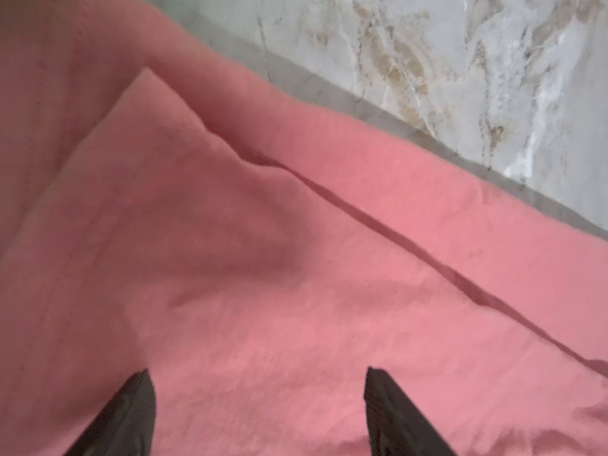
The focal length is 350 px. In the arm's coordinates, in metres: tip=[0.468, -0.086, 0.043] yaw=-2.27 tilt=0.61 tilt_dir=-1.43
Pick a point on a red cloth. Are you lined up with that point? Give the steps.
Red cloth: pixel (255, 244)
Going straight down, the gripper lands at: (229, 354)
Offset right in the picture ≈ 0.009 m
Offset up in the picture ≈ 0.033 m
Picture right, in the arm's axes = (cos(yaw), sin(yaw)) = (cos(-2.27), sin(-2.27)) = (-0.644, -0.765)
Picture up, in the arm's axes = (-sin(yaw), cos(yaw)) = (0.765, -0.644)
Move = offset right × picture right + offset up × picture up = 0.009 × (-0.644, -0.765) + 0.033 × (0.765, -0.644) = (0.019, -0.028) m
Target = tip + move = (0.468, -0.086) + (0.019, -0.028) = (0.487, -0.114) m
Length of the move = √(0.019² + (-0.028)²) = 0.034 m
Lined up (within 0.02 m)? 0.034 ≥ 0.02, so no
